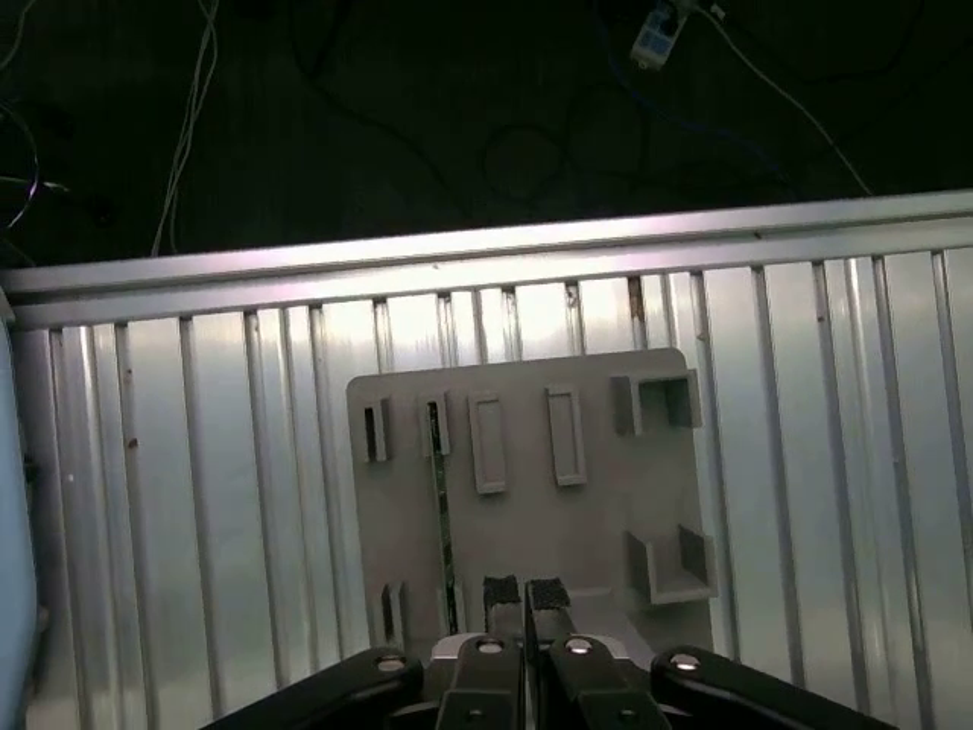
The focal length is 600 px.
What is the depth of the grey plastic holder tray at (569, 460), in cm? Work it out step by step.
True size ≈ 20.4 cm
Edges: (360, 527), (696, 496)
Apparent size = sqrt((696 - 360)^2 + (527 - 496)^2) = 337 px
Depth = focal length * true size / apparent size = 600 * 20.4 / 337 = 36.3 cm
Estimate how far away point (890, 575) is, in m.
0.375
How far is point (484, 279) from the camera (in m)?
0.374
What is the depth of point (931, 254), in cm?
38.5
